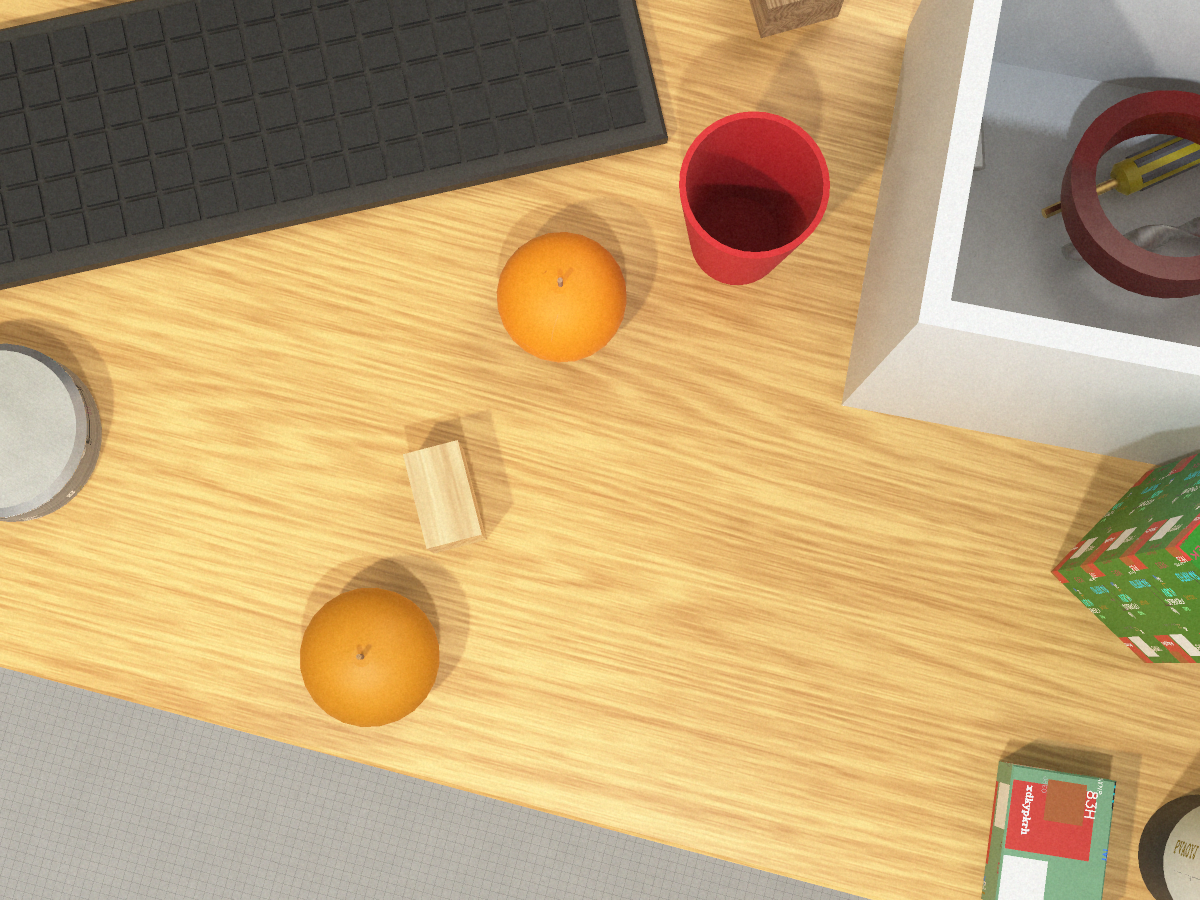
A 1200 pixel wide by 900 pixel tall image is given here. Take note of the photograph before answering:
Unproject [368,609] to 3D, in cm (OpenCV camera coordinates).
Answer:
(-10.8, 7.4, 83.8)

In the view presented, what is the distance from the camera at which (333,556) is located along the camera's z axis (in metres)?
0.895

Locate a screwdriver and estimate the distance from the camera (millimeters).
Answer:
[1146,168], 898 millimeters

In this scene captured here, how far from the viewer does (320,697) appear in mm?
840

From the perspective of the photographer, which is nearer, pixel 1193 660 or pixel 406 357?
pixel 1193 660

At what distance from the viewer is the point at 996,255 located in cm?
91.1

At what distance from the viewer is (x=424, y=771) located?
88.3cm

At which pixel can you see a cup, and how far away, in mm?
(751, 194), 906 mm

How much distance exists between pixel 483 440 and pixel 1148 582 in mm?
327

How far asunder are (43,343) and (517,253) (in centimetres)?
24.7

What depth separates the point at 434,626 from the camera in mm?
891

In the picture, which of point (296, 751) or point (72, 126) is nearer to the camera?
point (72, 126)

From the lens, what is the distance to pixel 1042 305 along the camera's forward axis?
0.908 meters

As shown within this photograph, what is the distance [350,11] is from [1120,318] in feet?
1.373

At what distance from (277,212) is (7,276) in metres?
0.138

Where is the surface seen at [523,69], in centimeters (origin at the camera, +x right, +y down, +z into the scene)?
(-3.9, -19.2, 91.1)

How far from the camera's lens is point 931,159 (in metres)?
0.738

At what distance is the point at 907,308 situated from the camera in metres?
0.725

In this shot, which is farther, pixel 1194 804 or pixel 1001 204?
pixel 1001 204
